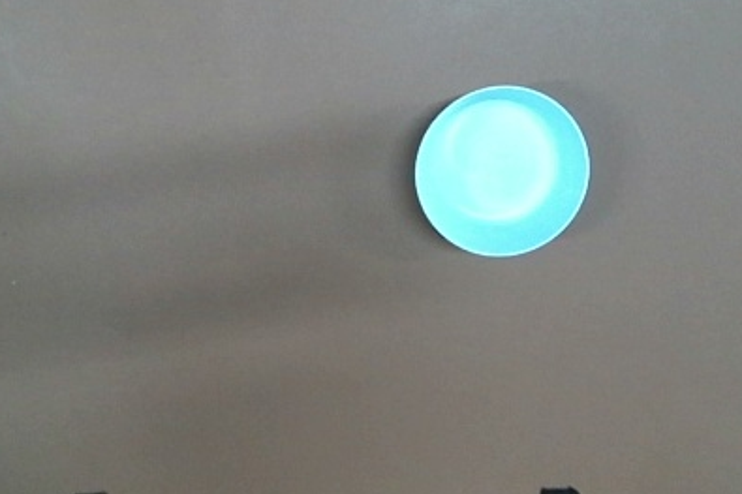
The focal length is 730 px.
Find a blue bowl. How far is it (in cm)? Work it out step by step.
Location: (502, 171)
Edge pixels: (414, 170), (590, 170)
Span in pixels = 590 - 414 = 176 px
Actual span ≈ 12.3 cm
Depth = focal length × actual span / span in pixels = 730 × 12.3 / 176 = 51.0 cm
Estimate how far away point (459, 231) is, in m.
0.532
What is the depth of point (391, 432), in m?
0.599
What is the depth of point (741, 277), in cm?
55.1
